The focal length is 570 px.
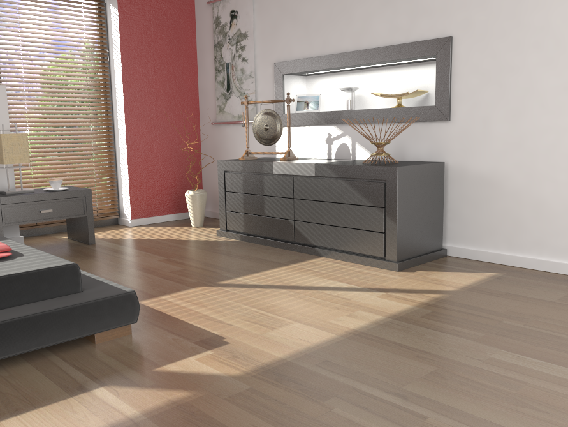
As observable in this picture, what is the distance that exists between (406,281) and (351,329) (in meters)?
0.82

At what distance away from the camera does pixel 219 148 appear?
533 cm

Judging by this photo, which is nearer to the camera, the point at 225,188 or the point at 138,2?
the point at 225,188

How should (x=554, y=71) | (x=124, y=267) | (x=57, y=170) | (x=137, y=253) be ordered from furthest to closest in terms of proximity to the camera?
(x=57, y=170) > (x=137, y=253) > (x=124, y=267) > (x=554, y=71)

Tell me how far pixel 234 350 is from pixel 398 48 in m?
2.47

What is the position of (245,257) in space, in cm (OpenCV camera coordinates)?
(-26, 29, 374)

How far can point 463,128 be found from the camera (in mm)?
3515

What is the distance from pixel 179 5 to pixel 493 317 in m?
4.10

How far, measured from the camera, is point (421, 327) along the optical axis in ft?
7.76

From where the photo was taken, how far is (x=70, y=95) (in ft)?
15.7

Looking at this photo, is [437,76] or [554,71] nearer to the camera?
[554,71]

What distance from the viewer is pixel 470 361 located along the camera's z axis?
2.01 m

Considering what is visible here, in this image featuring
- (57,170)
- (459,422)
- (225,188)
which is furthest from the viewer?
(57,170)

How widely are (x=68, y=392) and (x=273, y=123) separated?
2823mm

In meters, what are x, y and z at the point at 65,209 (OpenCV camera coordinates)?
(-1.60, -0.03, 4.11)

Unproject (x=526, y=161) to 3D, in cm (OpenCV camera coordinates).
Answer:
(139, -30, 326)

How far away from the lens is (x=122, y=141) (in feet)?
16.5

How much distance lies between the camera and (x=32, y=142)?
4608 mm

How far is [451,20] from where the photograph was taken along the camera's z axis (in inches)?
138

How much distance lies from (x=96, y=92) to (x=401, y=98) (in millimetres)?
2664

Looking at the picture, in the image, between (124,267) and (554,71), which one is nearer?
(554,71)

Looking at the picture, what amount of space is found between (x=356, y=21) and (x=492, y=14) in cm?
101

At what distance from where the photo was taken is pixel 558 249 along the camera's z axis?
3183 millimetres
